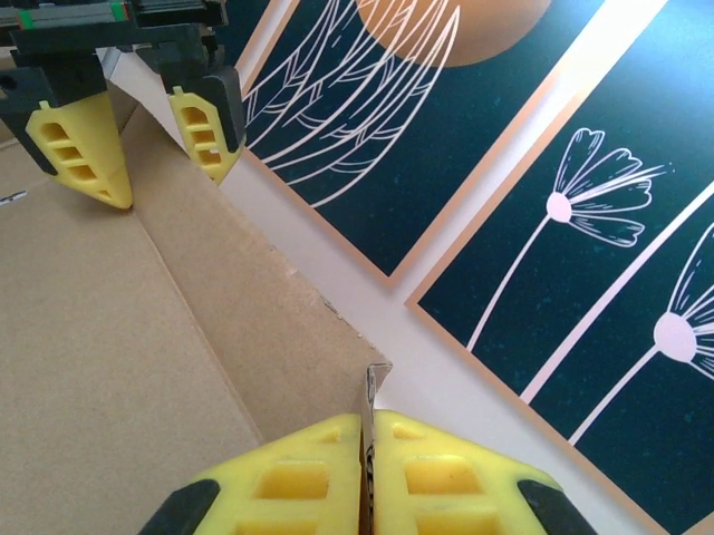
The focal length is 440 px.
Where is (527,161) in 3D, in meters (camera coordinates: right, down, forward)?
(0.166, -0.108, 0.427)

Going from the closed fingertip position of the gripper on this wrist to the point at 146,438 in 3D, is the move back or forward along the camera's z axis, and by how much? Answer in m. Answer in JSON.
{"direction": "forward", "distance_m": 0.074}

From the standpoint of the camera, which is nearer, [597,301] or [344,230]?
[597,301]

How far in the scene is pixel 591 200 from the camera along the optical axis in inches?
15.88

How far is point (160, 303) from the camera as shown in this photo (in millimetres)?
199

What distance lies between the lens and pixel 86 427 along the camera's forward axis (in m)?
0.175

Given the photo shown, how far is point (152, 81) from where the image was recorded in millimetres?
652

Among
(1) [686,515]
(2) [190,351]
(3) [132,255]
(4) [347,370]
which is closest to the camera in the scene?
(4) [347,370]

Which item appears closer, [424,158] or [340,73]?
[424,158]

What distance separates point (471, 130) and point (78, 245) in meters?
0.368

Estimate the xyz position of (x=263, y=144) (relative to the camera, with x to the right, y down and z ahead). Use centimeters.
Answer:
(-11.9, -16.4, 56.6)

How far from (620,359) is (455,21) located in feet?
1.215

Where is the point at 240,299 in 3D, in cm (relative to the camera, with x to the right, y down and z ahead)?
(-4.6, 1.1, 17.5)

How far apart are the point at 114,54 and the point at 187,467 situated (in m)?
0.732

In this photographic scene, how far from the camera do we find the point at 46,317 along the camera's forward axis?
0.207 meters

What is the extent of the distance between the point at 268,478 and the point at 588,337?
1.343 feet

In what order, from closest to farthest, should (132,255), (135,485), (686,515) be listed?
1. (135,485)
2. (132,255)
3. (686,515)

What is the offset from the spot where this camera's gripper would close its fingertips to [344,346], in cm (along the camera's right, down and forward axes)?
(-0.6, -1.1, 4.4)

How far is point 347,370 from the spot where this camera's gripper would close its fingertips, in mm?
42

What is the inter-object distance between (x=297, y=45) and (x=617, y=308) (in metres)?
0.463

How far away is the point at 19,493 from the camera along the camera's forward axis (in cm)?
16.6

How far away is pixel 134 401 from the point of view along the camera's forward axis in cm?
17.6

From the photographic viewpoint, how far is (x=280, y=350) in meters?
0.156

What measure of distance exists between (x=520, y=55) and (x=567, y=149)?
0.346ft

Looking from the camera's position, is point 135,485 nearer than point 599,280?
Yes

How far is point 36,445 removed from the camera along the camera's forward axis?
175mm

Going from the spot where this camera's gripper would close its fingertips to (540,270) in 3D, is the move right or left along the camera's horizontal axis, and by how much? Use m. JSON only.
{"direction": "right", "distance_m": 0.175}
